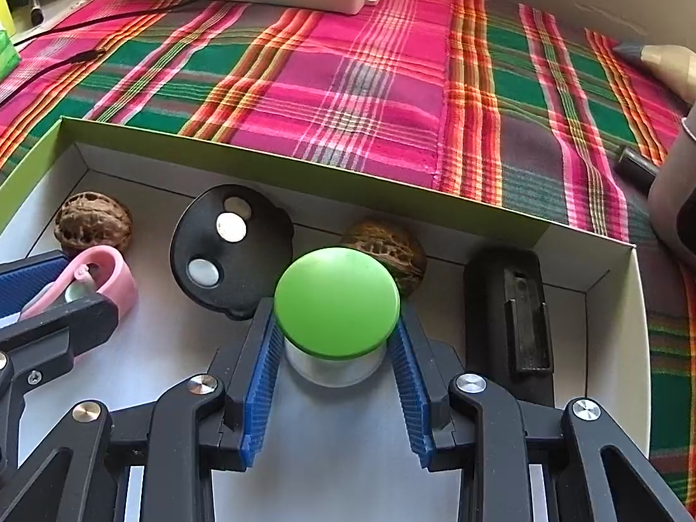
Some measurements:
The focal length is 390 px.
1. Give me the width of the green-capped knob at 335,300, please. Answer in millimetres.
Approximately 32 mm.
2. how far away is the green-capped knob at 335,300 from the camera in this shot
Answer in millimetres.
Maybe 101 mm.
